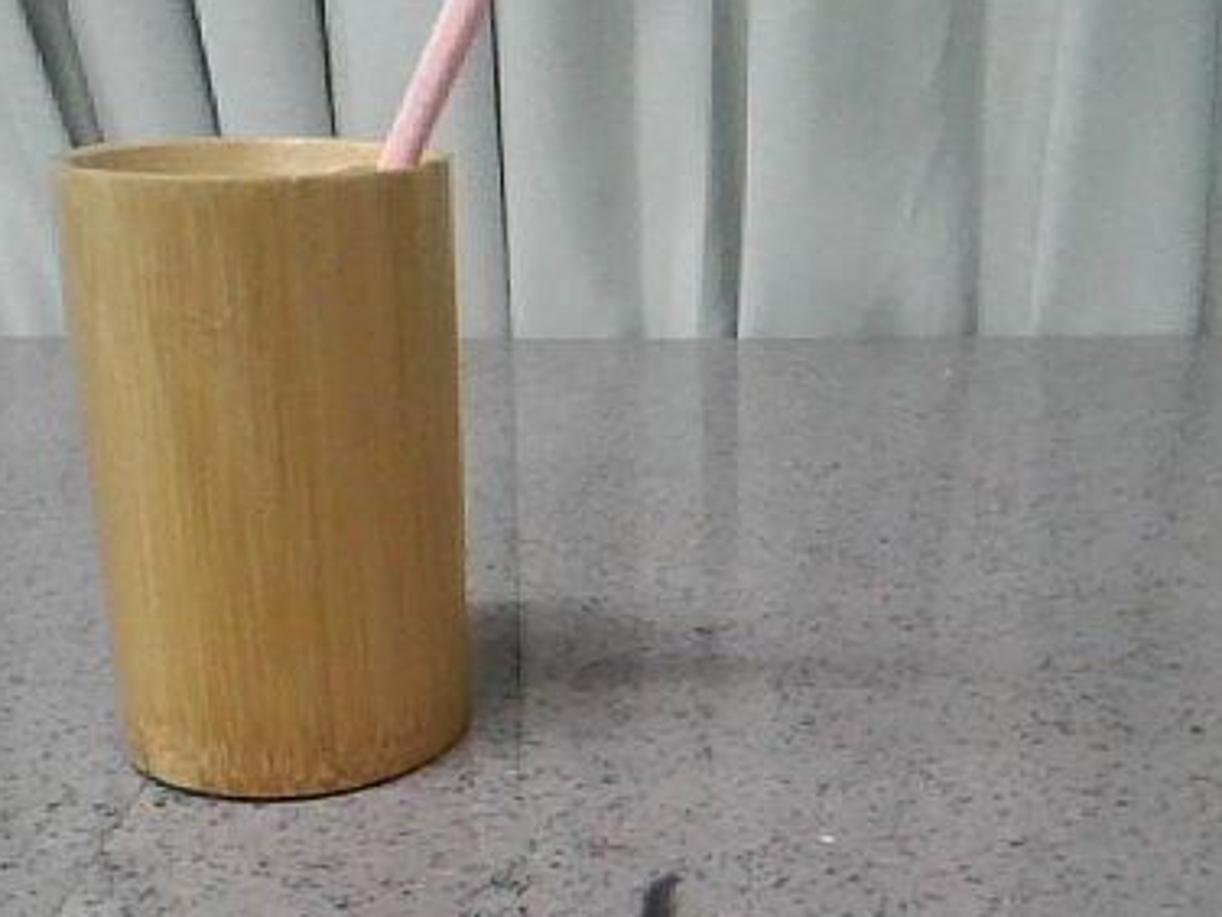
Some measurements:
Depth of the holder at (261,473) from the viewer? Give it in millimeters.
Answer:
approx. 318mm
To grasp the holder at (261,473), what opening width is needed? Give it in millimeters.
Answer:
approx. 77mm
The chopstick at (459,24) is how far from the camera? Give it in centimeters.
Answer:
approx. 30.6cm
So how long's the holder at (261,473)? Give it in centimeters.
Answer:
approx. 15.0cm
